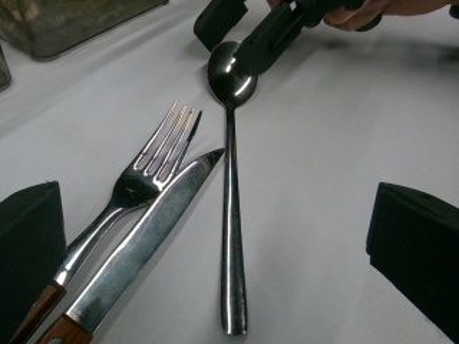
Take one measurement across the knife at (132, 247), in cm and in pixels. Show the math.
Real size ≈ 1.4 cm
Endpoints: (122, 239), (147, 260)
Size in pixels = √((147 - 122)² + (260 - 239)²) = 33 px
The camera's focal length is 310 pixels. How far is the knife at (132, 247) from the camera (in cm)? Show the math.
Depth = focal length × real size / size in pixels = 310 × 1.4 / 33 = 13.2 cm
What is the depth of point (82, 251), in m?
0.127
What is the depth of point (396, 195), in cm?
7.6
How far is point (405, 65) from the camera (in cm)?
27.1
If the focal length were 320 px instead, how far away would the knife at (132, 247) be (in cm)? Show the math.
Depth = focal length × real size / size in pixels = 320 × 1.4 / 33 = 13.6 cm
